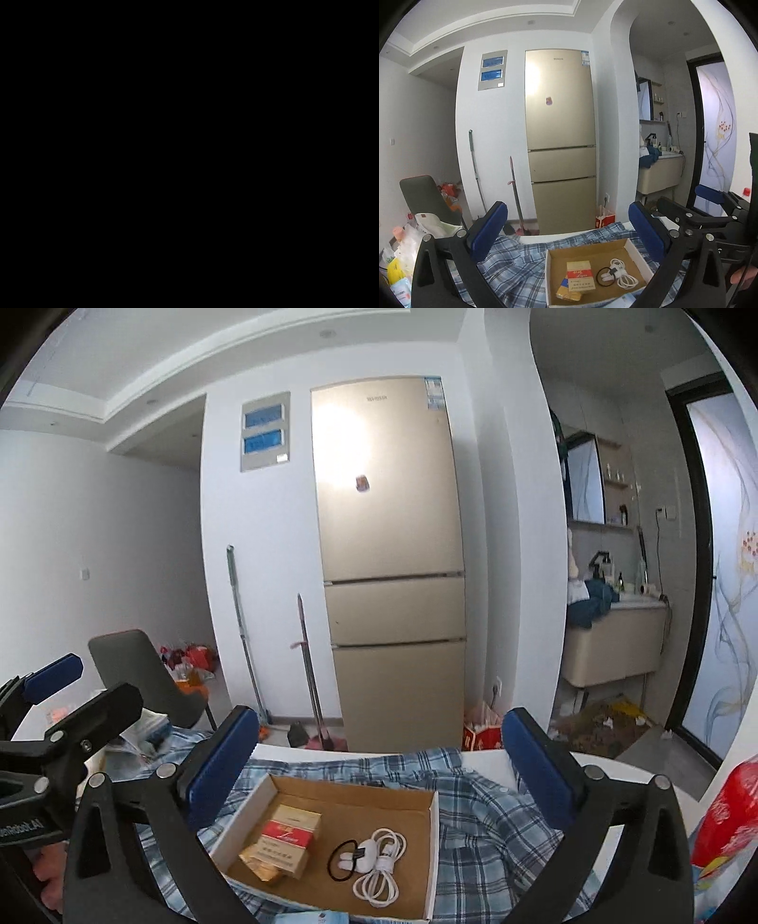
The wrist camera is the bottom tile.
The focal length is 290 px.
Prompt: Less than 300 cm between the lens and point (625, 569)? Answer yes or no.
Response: yes

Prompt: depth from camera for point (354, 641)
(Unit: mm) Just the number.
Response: 1118

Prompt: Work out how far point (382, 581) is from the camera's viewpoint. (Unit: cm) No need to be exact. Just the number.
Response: 105

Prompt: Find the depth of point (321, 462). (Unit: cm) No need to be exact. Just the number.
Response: 95

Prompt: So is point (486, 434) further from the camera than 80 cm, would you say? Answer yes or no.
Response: yes

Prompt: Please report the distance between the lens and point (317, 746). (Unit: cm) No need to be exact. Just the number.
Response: 151

